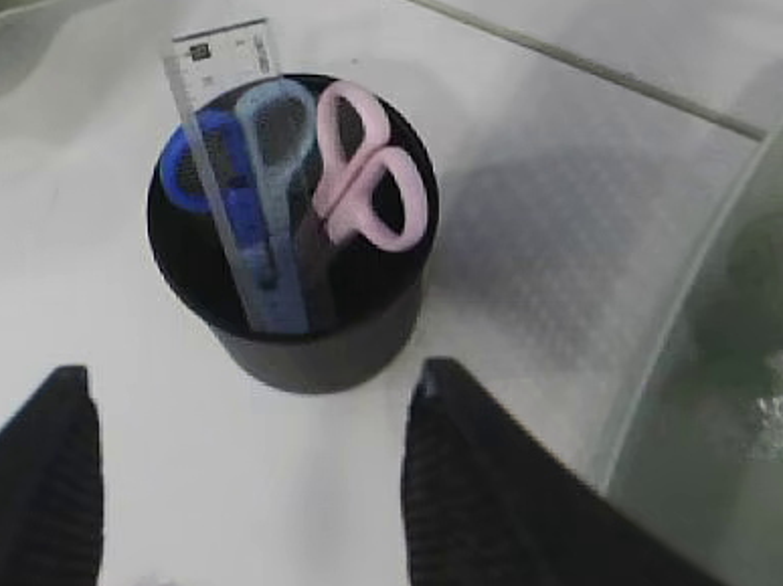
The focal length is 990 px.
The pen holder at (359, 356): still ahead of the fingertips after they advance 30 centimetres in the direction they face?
nope

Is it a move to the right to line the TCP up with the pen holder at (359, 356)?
yep

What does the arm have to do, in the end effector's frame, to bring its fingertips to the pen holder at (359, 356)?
right: 3.7 centimetres, then down: 10.2 centimetres, then forward: 15.5 centimetres

